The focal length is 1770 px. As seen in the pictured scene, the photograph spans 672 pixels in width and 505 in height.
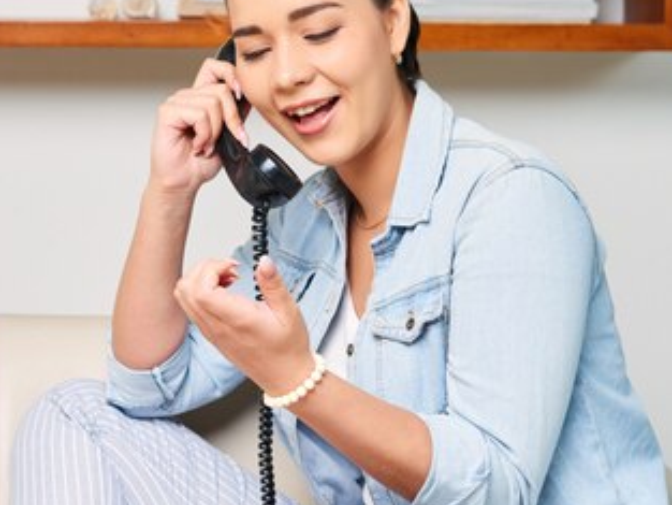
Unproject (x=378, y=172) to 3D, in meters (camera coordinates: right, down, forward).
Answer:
(0.05, -0.08, 1.89)

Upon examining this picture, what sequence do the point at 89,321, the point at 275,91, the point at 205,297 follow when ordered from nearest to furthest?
the point at 205,297 → the point at 275,91 → the point at 89,321

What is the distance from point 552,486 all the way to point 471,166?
12.8 inches

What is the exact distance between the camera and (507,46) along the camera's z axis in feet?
7.68

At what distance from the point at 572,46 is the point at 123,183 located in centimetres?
67

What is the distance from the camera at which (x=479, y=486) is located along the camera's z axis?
1.61 metres

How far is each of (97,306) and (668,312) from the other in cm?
85

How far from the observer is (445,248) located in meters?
1.76

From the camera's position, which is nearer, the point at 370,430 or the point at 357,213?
the point at 370,430

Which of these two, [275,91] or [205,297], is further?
[275,91]

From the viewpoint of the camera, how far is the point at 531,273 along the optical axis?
65.7 inches

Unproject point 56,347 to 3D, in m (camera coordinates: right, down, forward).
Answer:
(-0.35, 0.12, 2.19)

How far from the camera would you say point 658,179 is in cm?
266

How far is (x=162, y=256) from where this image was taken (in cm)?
197

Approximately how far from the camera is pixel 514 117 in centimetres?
263

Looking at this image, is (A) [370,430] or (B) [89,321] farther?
(B) [89,321]

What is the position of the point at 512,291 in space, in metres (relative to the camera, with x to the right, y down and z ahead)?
(0.16, 0.04, 1.67)

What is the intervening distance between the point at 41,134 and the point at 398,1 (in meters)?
0.86

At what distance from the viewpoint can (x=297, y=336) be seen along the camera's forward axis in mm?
1519

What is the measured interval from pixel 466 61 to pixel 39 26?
2.16ft

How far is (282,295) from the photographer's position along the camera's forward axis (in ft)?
4.94

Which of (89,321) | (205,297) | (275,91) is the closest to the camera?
(205,297)

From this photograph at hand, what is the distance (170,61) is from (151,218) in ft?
2.11
